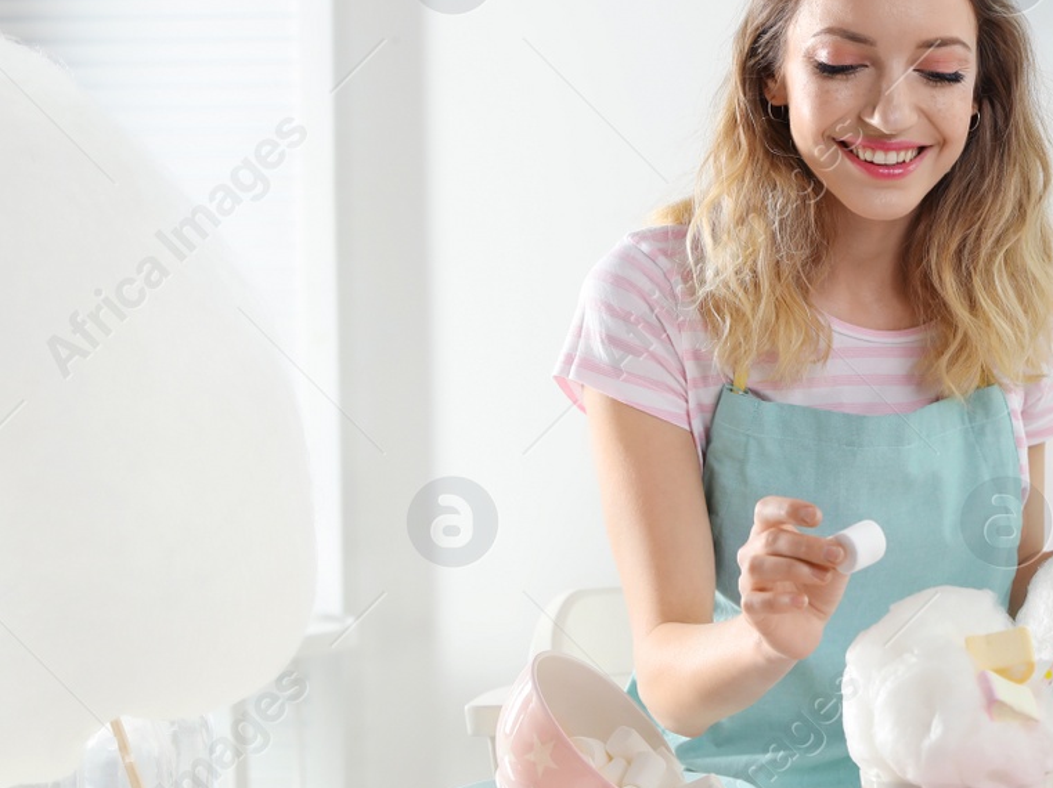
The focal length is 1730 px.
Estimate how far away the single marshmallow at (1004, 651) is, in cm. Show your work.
Edges: (965, 648), (1033, 648)
True span: about 3.7 cm
Span in the image = 1033 - 965 = 68 px
Distance from the camera = focal length * true span / span in the image = 1730 * 3.7 / 68 = 94.1 cm
